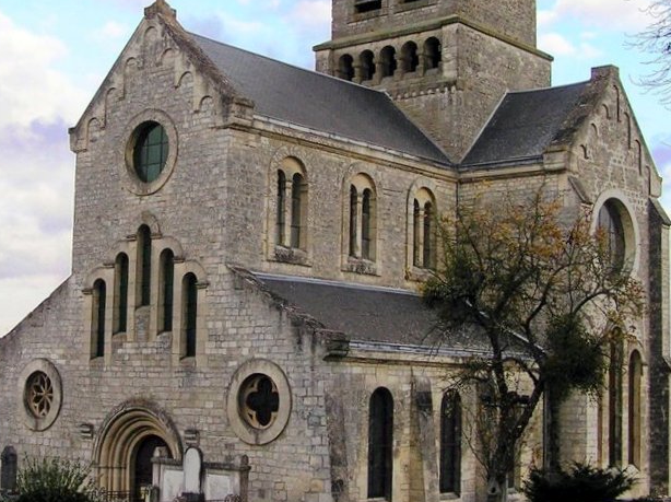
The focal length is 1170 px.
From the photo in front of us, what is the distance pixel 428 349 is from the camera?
1039 inches

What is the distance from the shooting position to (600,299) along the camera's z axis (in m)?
32.8

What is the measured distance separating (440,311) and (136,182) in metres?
10.0

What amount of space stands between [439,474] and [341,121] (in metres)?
9.82

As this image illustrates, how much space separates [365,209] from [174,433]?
8.00 metres

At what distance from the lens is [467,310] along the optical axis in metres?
22.4

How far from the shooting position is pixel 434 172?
108 feet

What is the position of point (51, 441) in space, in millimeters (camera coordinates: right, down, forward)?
(-7277, 4889, 29784)

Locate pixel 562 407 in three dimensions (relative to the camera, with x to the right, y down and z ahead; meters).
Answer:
(5.87, 4.06, 31.05)

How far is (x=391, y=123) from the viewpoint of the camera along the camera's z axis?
3471cm

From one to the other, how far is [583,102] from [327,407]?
14270 millimetres

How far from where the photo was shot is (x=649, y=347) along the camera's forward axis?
35.1 metres

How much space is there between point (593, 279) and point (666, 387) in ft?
30.6

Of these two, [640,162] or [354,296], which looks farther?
[640,162]

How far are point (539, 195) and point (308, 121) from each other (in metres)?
6.74

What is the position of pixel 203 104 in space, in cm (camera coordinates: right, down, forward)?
(-315, -351, 2792)

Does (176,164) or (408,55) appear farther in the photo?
(408,55)

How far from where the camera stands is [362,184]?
3060 centimetres

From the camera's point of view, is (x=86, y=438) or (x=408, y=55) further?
(x=408, y=55)

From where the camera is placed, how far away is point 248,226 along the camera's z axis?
27497mm

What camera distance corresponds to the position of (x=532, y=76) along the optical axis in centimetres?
3954
